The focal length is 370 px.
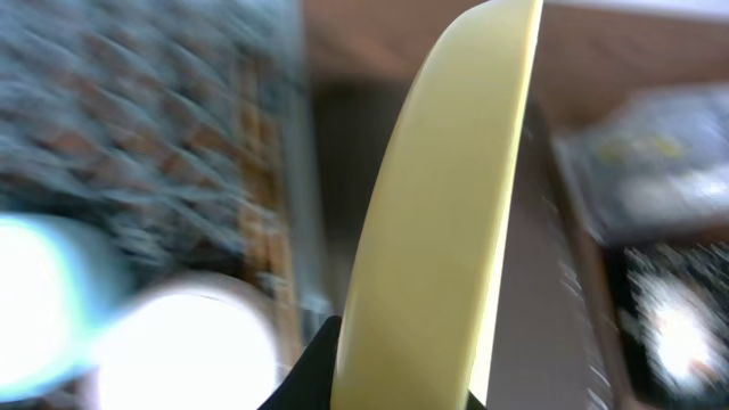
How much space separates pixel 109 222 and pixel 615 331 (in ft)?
1.688

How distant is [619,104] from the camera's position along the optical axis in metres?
0.521

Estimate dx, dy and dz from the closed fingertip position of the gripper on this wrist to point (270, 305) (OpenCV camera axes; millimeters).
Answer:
(-80, 50, 214)

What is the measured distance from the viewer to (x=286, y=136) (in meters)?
0.362

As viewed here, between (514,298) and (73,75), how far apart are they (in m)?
0.465

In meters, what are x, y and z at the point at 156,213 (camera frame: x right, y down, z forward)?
(-0.174, 0.006, 0.303)

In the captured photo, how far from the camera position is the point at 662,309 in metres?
0.440

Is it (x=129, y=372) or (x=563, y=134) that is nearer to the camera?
(x=129, y=372)

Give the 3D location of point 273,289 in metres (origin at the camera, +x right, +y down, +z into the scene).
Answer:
(-0.079, 0.071, 0.313)

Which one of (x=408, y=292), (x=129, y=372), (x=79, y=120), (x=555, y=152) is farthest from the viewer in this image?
(x=555, y=152)

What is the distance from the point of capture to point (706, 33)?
0.631m

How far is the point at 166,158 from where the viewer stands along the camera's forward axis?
0.317m

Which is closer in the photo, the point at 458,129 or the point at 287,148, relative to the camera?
the point at 458,129

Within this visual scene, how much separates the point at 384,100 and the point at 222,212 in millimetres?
209

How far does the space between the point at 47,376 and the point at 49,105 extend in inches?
8.43

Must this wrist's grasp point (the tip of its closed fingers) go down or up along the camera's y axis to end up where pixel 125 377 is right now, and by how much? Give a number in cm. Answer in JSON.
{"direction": "down", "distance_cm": 6.3}

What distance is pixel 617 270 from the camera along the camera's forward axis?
1.434 ft

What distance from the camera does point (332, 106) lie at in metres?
0.390

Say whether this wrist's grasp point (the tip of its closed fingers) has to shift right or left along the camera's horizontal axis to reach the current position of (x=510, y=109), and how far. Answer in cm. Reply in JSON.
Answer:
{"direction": "right", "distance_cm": 2.8}

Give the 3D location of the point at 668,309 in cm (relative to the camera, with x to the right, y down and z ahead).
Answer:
(36.3, 12.5, 44.2)

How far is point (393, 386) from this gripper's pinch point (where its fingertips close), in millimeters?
39

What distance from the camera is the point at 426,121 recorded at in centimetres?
7.2

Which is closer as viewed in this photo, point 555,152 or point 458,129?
point 458,129

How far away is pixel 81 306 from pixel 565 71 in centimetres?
58.6

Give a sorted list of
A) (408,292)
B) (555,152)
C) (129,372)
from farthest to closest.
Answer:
1. (555,152)
2. (129,372)
3. (408,292)

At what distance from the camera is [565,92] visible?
1.631 feet

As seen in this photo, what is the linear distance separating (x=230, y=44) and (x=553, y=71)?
413 mm
